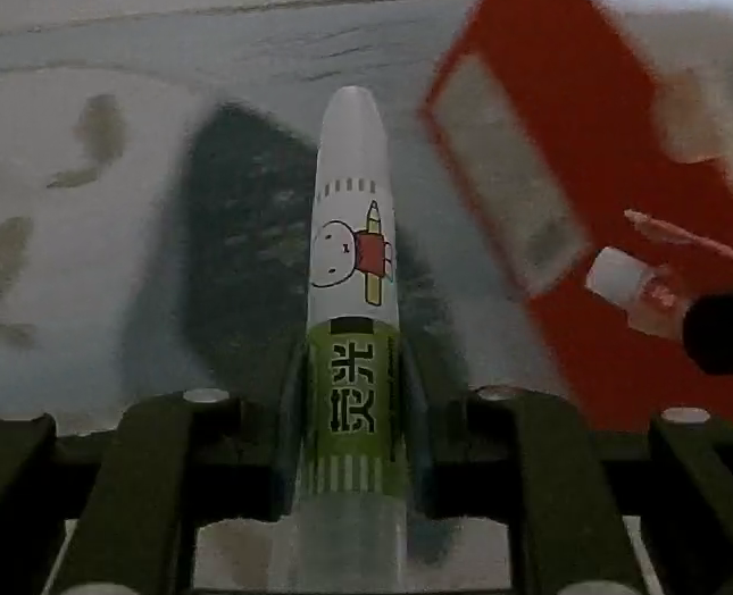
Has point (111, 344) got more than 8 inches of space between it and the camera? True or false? True.
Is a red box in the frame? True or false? True.
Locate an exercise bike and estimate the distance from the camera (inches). Not in view.
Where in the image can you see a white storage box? Can't see any white storage box.
